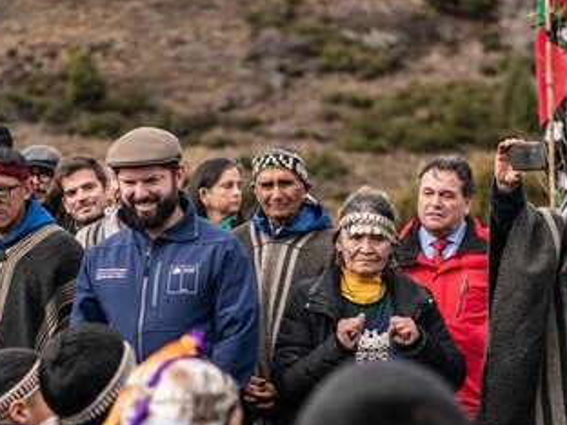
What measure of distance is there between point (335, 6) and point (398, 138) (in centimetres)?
1577

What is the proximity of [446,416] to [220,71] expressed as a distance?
4342cm

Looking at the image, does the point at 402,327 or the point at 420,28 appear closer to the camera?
the point at 402,327

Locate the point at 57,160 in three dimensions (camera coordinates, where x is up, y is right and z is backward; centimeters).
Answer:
(34, -148, -862)

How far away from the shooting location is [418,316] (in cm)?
584

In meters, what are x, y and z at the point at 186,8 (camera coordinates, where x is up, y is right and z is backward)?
(7.92, -3.78, -51.72)

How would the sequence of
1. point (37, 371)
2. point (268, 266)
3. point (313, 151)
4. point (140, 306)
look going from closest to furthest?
point (37, 371) < point (140, 306) < point (268, 266) < point (313, 151)

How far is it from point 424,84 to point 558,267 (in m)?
37.3

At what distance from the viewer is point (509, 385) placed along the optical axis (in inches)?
237

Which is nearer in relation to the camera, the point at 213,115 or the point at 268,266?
the point at 268,266

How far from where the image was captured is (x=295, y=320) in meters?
6.08

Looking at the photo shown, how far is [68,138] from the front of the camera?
37.6m

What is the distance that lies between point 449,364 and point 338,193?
26.0 meters

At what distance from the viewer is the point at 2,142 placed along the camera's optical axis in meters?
7.88

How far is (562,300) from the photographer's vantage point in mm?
6124

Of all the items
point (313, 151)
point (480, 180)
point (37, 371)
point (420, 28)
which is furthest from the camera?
point (420, 28)

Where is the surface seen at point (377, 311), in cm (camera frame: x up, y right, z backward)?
(-44, 42, -593)

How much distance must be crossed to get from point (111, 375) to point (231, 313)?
6.62 ft

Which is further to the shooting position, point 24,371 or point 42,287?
point 42,287

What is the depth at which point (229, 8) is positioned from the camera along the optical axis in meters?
51.8

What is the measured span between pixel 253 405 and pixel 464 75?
132 ft

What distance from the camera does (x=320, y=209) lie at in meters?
6.90

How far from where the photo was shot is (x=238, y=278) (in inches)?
215
